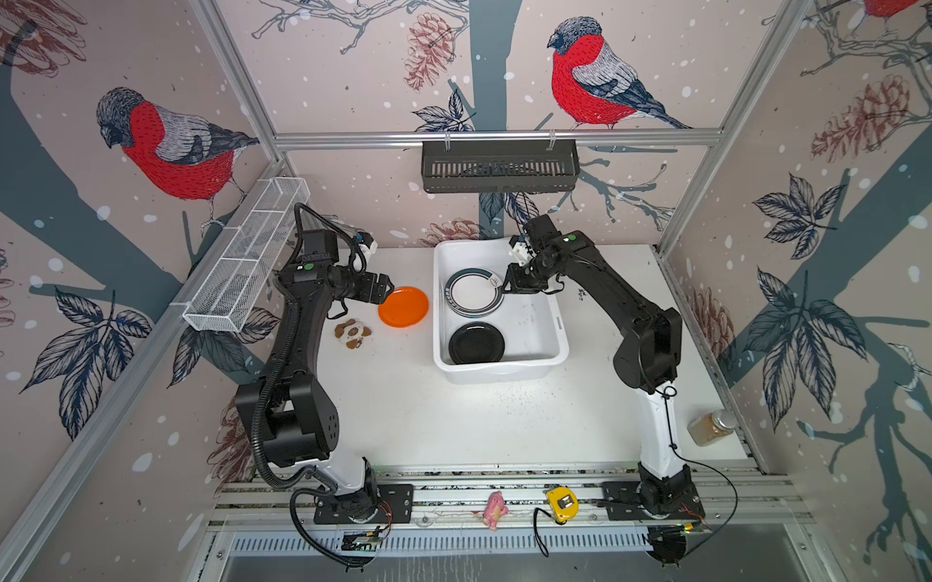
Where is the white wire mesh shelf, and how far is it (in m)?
(277, 202), 0.926 m
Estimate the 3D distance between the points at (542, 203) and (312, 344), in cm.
85.2
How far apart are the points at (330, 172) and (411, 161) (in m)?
0.247
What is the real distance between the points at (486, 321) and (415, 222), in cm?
42.6
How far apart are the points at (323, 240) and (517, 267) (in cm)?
42.3
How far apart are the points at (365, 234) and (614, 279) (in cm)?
51.6
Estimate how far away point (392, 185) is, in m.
1.086
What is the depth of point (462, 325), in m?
1.010
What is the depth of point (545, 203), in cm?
114.7
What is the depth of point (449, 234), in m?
1.237
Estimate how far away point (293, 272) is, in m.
0.589
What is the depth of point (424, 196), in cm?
112.5
